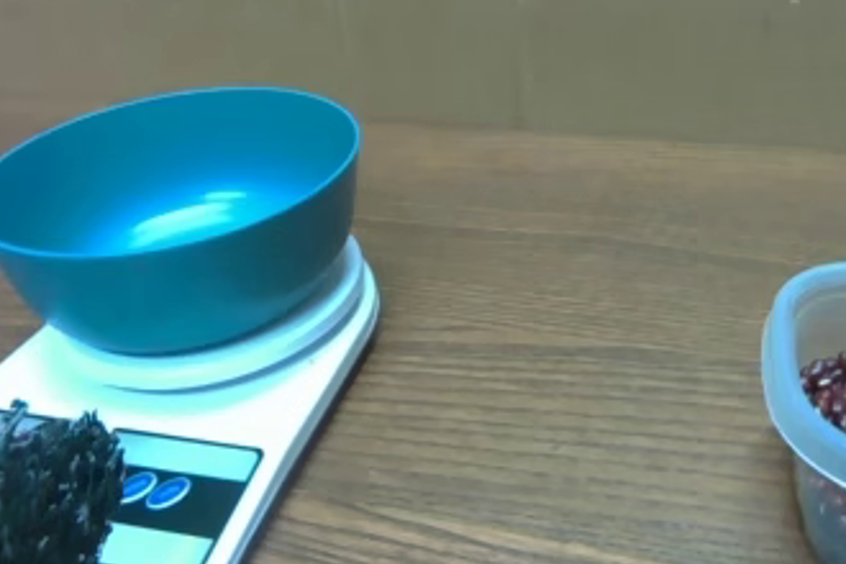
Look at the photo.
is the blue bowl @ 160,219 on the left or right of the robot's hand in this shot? Left
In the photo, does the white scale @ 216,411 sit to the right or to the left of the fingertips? Left
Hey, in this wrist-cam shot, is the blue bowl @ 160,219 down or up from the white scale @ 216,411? Up
